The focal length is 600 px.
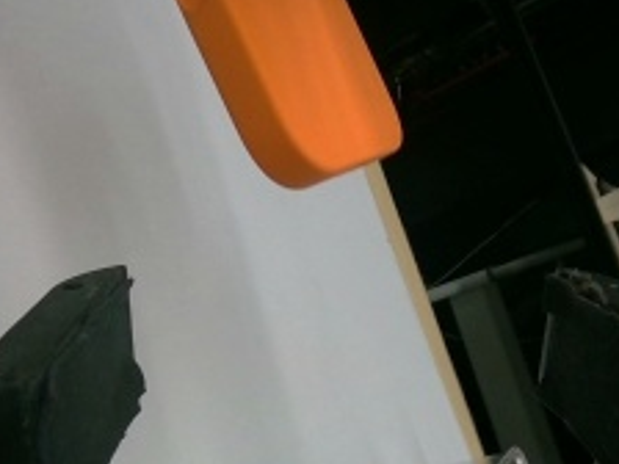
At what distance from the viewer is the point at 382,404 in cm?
37.4

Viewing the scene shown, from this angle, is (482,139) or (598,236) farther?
(482,139)

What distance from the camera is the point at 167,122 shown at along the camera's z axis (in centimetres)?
30.4

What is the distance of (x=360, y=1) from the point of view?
66.94 inches

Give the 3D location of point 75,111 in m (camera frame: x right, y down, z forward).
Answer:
(-0.099, -0.051, 0.255)

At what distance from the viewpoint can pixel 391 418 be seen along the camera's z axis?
14.79 inches

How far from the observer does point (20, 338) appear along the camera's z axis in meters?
0.072

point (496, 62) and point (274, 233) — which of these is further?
point (496, 62)

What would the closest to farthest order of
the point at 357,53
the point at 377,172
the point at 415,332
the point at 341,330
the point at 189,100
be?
the point at 357,53 → the point at 189,100 → the point at 341,330 → the point at 415,332 → the point at 377,172

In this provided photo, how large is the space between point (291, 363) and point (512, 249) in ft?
5.359

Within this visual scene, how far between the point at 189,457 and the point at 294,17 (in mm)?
170

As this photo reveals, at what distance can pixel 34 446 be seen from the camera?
0.208ft

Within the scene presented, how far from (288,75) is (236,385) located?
6.94 inches

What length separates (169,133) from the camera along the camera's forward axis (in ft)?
0.997

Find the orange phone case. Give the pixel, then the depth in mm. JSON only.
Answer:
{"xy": [291, 62], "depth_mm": 133}

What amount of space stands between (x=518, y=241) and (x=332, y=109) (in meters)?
1.782

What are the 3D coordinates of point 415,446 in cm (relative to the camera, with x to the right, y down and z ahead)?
(7.0, 14.1, 38.9)

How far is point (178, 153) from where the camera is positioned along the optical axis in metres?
0.303
